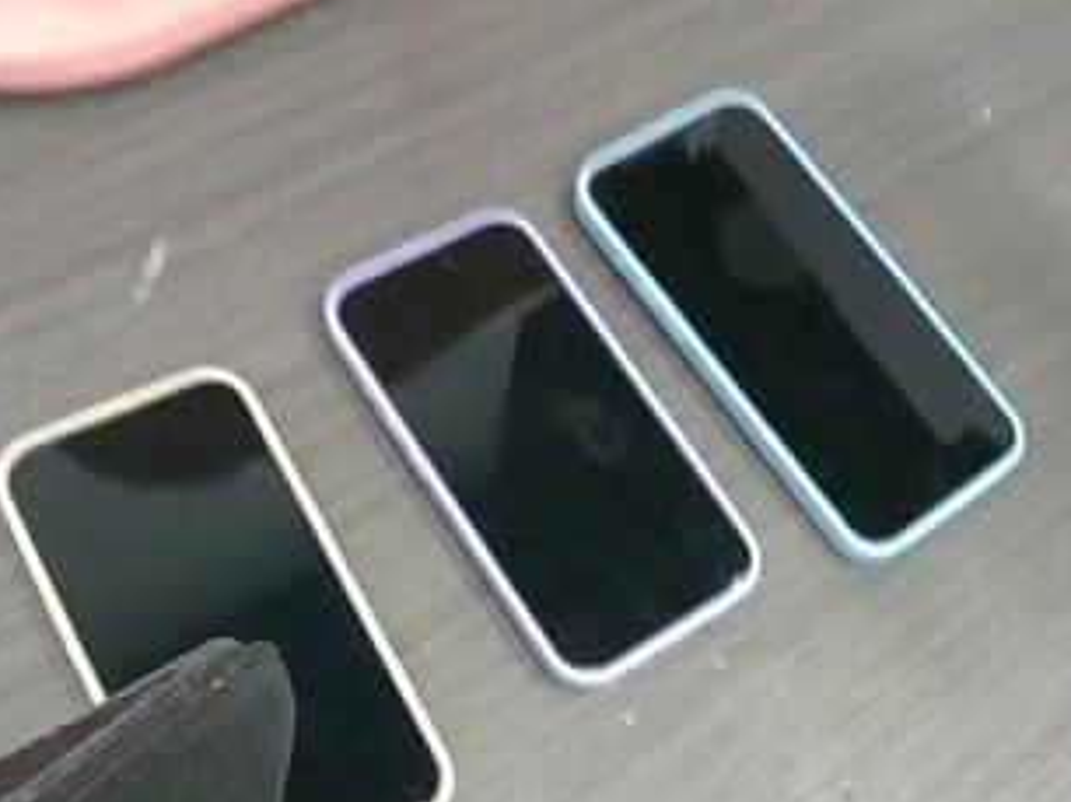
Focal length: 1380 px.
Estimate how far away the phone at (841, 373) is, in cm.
47.9
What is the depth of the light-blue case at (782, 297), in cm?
47.7
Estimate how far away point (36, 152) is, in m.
0.428
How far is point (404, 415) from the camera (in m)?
0.414
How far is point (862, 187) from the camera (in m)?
0.500
